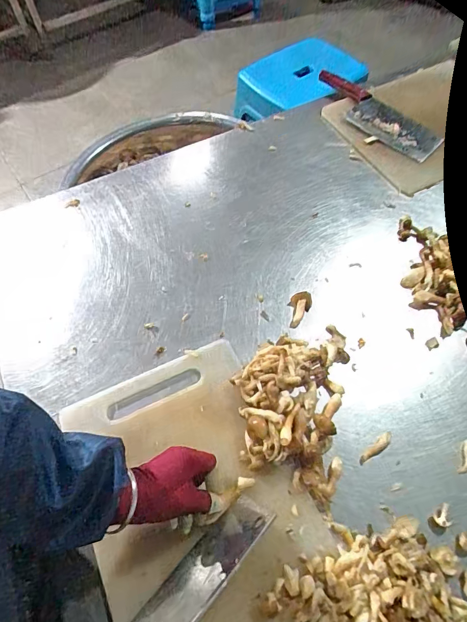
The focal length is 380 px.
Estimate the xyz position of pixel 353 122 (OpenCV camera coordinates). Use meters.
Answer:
(0.242, -0.382, 0.777)

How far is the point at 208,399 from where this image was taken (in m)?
0.517

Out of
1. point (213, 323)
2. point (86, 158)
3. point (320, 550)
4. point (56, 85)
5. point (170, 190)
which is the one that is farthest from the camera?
point (56, 85)

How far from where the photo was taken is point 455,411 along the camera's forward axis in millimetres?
509

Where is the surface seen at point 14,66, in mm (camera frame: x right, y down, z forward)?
(-1258, -1405, 2203)

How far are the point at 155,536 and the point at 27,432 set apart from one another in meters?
0.209

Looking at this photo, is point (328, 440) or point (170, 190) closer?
point (328, 440)

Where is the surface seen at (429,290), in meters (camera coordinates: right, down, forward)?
(0.298, -0.031, 0.583)

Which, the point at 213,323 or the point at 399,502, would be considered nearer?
the point at 399,502

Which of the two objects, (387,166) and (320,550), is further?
(387,166)

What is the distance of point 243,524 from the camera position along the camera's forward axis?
0.439m

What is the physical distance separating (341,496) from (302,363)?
17.1 cm

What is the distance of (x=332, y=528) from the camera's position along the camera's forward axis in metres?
0.444

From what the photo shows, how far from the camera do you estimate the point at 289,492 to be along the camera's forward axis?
459 mm

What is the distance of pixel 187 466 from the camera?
41.9 cm

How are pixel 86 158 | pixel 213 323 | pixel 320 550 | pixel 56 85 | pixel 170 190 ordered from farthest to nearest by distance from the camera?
pixel 56 85
pixel 86 158
pixel 170 190
pixel 213 323
pixel 320 550

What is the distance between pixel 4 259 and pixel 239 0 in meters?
1.888

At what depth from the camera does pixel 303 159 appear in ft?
2.481

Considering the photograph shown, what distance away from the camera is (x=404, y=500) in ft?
1.509

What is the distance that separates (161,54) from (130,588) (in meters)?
2.528

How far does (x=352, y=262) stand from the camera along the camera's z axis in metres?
0.626

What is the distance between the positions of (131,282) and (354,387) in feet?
1.245

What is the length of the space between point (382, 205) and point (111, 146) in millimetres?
918
